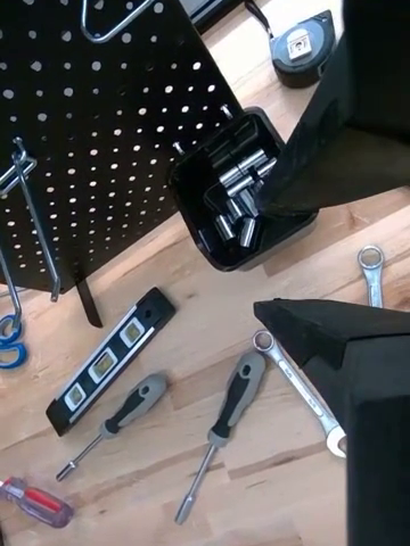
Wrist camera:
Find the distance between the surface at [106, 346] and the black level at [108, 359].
1.7 centimeters
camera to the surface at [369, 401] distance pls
3.4 centimeters
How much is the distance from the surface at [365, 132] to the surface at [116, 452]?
46.1 centimeters
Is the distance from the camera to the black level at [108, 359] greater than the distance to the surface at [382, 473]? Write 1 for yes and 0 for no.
1
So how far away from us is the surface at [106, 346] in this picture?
44.6 centimeters
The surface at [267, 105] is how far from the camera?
42.1 centimeters
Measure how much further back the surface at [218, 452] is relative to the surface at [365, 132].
32.2 centimeters
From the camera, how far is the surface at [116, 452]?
43.4 centimeters
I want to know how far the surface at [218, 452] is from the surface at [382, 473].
38.9 centimeters
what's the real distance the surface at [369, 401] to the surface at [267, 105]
43.8 centimeters
